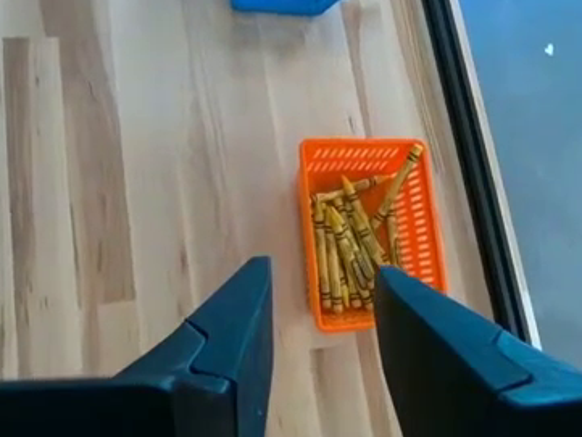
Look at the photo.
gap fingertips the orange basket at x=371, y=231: 0.36 metres.
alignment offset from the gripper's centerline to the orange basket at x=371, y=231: Right 0.07 metres / down 0.14 metres.
